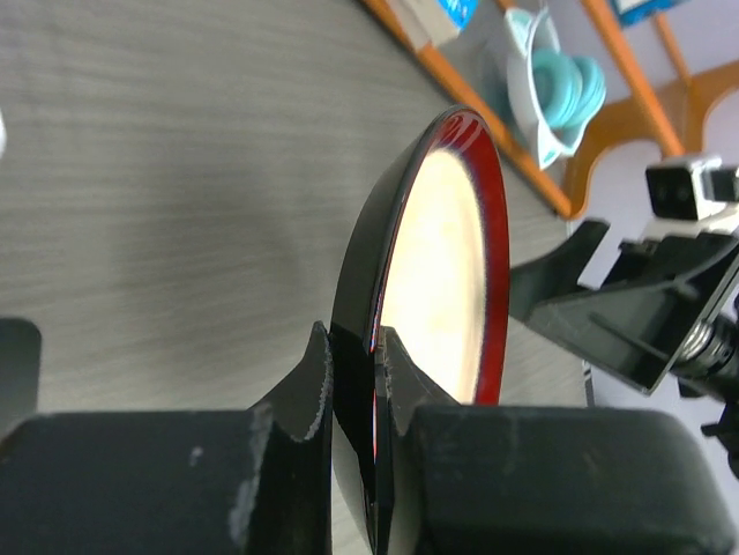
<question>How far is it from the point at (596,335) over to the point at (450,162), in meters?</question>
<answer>My estimate is 0.134 meters.</answer>
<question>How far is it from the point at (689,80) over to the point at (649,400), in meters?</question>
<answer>My estimate is 0.461 meters.</answer>
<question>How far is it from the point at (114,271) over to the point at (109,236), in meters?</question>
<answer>My estimate is 0.022 meters.</answer>
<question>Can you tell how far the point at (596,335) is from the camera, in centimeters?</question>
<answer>25.5 centimeters or so.</answer>
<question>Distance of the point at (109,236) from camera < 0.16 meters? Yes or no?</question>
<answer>No.</answer>
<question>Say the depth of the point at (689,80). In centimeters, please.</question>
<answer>That's 58.2 centimeters.</answer>
